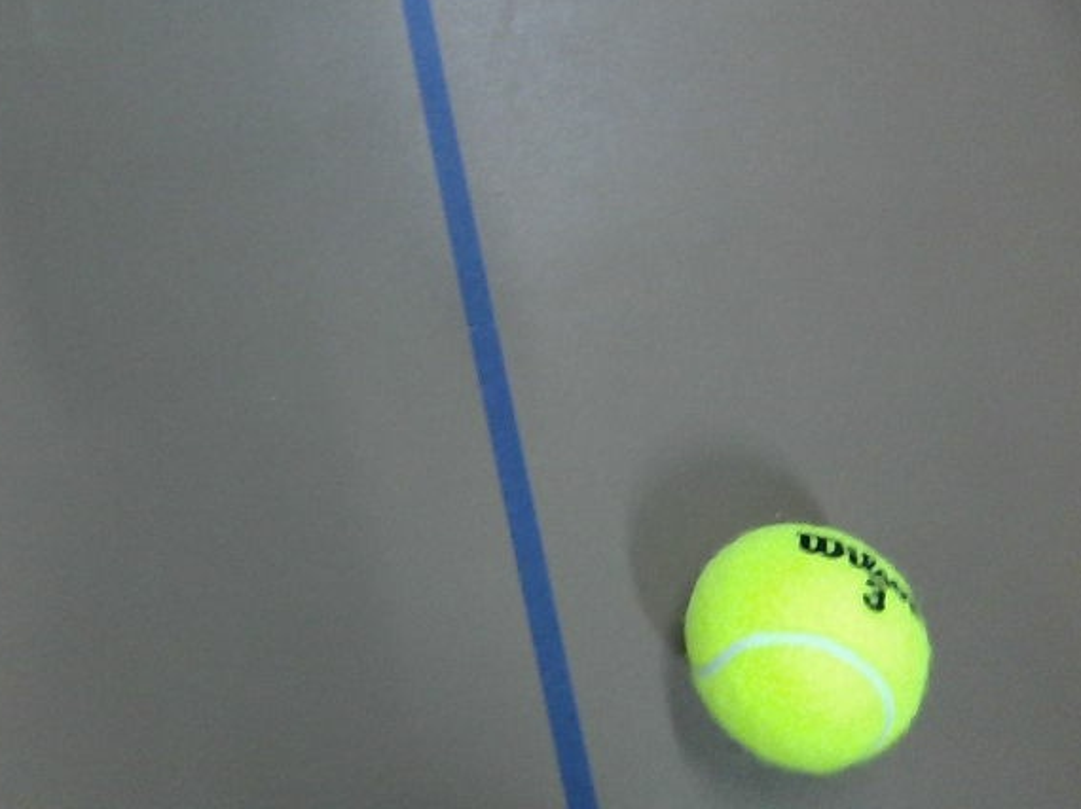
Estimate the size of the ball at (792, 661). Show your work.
Physical span ≈ 7.2 cm
Endpoints: (724, 729), (891, 563)
Apparent span = √((891 − 724)² + (729 − 563)²) = 235 px
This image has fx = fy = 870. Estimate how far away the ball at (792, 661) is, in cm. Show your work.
Distance from the camera = focal length × physical span / apparent span = 870 × 7.2 / 235 = 26.7 cm
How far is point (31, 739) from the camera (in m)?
0.301
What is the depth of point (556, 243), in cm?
32.7
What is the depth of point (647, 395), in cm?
32.1
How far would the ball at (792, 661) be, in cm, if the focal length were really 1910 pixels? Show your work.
Distance from the camera = focal length × physical span / apparent span = 1910 × 7.2 / 235 = 58.5 cm
